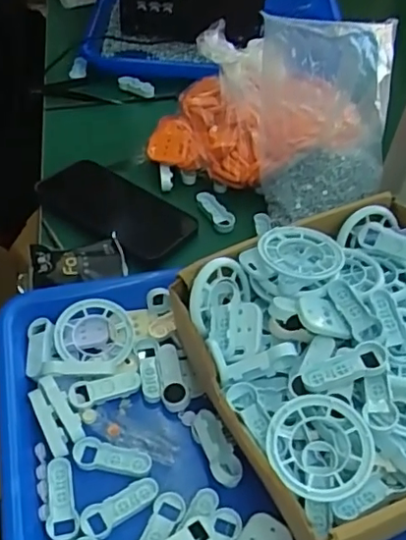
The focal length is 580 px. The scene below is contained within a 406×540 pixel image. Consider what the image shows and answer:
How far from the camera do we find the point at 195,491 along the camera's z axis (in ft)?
1.19

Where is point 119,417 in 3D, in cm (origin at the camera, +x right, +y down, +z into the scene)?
(-5.8, 10.2, 40.0)

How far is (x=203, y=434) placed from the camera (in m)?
0.38

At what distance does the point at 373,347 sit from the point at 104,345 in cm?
19.5

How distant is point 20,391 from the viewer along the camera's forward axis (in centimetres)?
39.6

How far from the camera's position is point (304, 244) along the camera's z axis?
39.8 cm

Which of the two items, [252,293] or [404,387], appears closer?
[404,387]

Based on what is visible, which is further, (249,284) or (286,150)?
(286,150)

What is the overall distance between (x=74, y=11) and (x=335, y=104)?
0.45 metres

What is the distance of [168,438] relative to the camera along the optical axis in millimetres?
392

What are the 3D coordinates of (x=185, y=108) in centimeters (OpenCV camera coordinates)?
(-1.8, -16.1, 57.7)

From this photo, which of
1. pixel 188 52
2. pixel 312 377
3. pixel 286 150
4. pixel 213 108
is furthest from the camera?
pixel 188 52

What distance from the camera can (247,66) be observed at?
52.4 cm

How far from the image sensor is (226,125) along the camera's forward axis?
0.54 meters

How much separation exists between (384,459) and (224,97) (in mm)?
376

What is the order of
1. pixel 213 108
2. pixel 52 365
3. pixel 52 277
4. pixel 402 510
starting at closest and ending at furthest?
pixel 402 510 → pixel 52 365 → pixel 52 277 → pixel 213 108

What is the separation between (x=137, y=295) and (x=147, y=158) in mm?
168

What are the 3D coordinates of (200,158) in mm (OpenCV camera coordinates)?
(-3, -105, 545)

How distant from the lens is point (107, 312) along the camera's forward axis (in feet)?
1.44

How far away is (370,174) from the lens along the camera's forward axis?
531 mm

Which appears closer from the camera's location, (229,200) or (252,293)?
(252,293)

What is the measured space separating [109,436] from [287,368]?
0.13m

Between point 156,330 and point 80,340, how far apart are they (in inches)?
2.25
